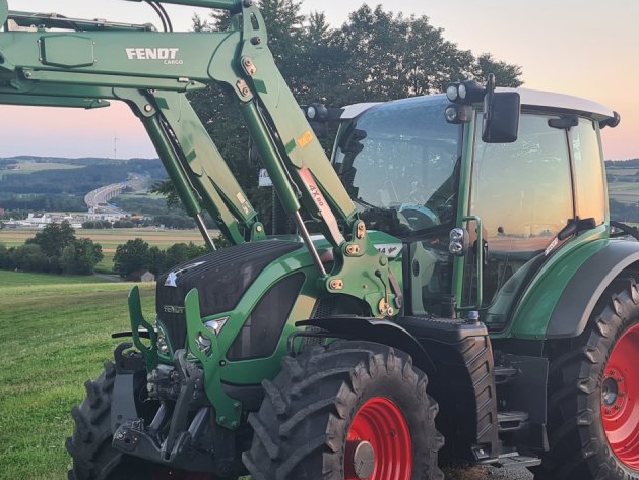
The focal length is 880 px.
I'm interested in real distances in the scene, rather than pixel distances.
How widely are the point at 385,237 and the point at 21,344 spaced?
16.2 m

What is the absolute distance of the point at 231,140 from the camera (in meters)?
21.9

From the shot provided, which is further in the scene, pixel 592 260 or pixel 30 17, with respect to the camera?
pixel 592 260

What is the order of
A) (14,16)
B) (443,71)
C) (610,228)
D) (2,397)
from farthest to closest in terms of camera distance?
(443,71), (2,397), (610,228), (14,16)

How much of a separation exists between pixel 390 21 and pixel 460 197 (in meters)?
27.5

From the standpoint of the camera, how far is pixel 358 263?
5.33 meters

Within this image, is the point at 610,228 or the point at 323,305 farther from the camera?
the point at 610,228

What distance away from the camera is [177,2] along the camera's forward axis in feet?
16.1

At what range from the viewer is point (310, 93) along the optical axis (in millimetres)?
28835

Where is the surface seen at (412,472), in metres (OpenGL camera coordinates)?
(0.51, -1.27, -4.77)

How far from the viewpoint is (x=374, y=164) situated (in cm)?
631

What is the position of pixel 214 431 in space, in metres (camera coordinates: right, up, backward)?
(-0.58, -1.05, -4.81)

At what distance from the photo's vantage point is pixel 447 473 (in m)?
6.65

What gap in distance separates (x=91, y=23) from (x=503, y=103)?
238 cm

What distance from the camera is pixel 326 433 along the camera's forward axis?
4218 mm

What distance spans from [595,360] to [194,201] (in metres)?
2.86

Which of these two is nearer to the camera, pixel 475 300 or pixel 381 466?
pixel 381 466

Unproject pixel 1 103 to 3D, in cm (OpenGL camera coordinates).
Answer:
(-176, 76, -490)

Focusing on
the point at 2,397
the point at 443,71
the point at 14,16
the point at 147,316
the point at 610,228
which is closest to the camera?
the point at 14,16

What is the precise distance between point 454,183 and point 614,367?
1846 mm

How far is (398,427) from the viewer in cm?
480

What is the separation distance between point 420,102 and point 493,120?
1084 millimetres

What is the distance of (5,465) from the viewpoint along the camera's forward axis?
803 cm
